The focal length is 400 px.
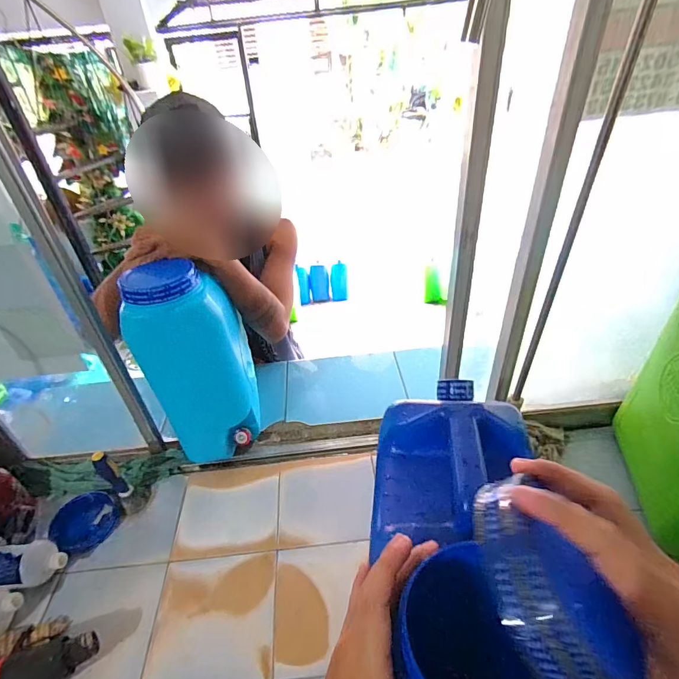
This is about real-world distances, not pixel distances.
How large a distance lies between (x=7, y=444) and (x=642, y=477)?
121.3 centimetres

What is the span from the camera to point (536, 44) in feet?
1.763

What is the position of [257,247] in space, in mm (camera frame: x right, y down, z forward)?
(-189, -202, 947)

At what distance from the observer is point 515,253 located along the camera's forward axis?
680mm

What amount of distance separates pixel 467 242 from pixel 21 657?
89.5 centimetres

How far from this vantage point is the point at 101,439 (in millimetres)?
1129

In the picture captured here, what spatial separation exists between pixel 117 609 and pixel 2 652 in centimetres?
17.1

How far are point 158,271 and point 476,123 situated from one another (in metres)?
0.515

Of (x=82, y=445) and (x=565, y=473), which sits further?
(x=82, y=445)

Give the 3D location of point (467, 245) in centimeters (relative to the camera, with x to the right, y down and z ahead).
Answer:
(19.7, -14.1, 65.8)

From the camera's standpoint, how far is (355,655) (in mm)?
232

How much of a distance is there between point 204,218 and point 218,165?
11.0cm

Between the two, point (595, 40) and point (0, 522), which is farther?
point (0, 522)

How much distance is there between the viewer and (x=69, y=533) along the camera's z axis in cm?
72.6

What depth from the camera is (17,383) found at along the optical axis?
6.717 ft

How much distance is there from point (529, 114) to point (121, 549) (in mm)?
976

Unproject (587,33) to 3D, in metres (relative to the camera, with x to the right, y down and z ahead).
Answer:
(0.272, -0.332, 0.496)

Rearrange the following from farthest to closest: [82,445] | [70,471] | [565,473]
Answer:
[82,445], [70,471], [565,473]

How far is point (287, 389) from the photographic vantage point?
1030 mm

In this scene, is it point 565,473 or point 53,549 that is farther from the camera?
point 53,549

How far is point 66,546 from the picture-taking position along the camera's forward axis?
70.2 cm

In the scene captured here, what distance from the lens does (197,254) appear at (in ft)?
2.695

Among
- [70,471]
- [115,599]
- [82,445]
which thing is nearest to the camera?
[115,599]
